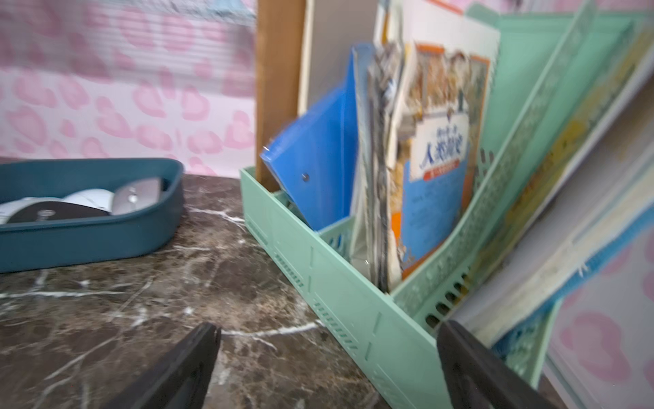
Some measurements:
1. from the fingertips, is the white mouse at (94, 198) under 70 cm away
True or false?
True
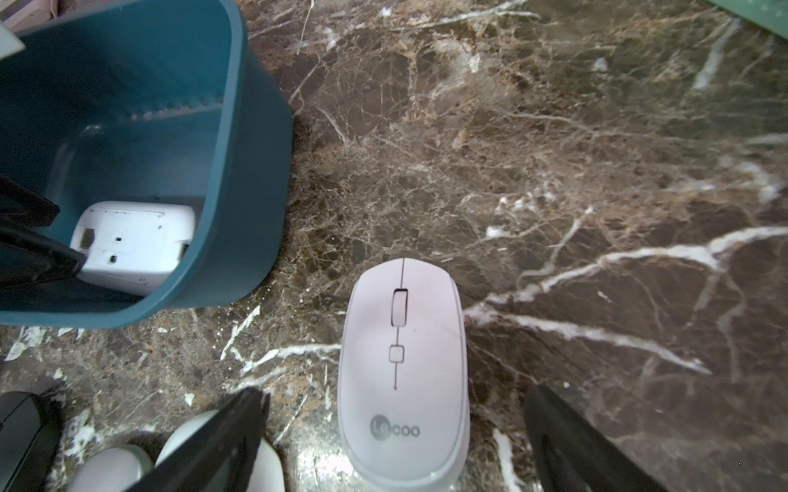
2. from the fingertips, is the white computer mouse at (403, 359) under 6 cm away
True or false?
True
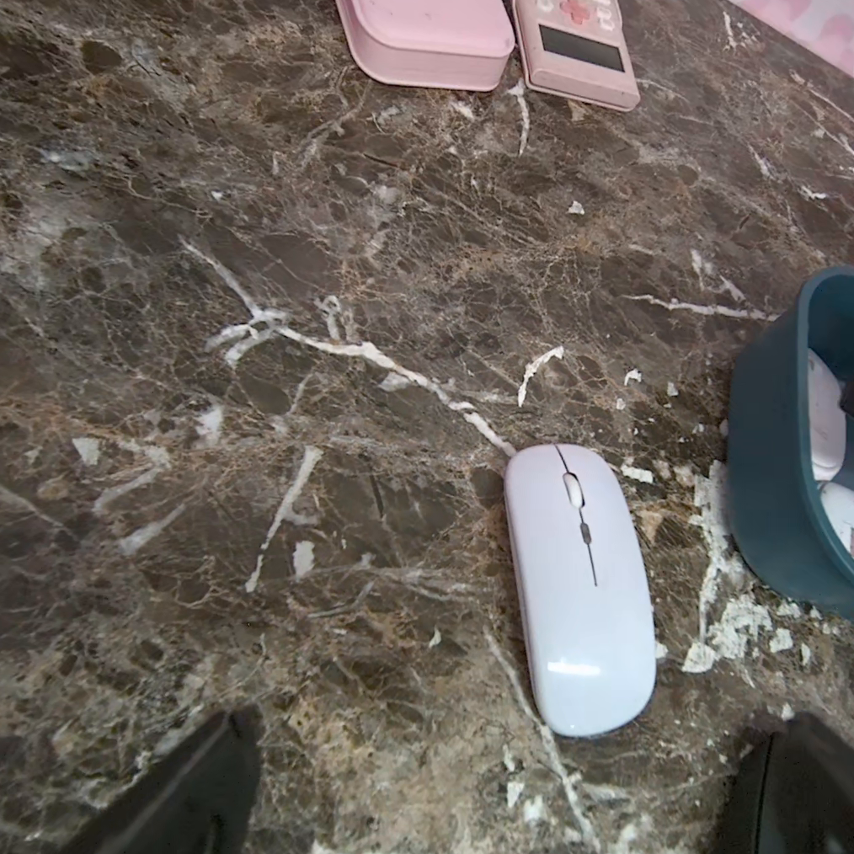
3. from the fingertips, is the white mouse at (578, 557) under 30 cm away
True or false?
True
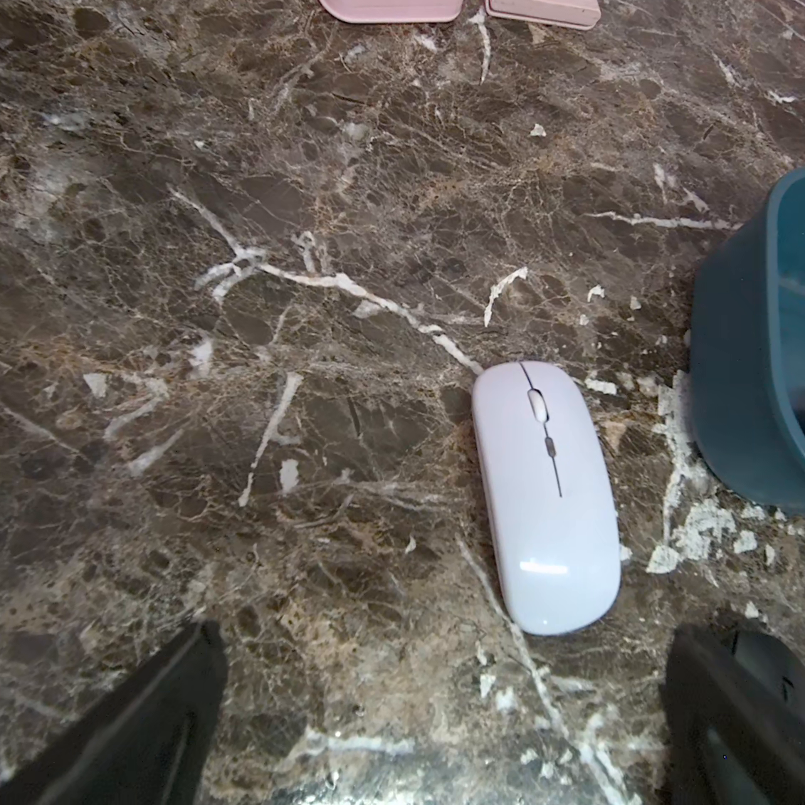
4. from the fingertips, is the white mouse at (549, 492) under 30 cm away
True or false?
True
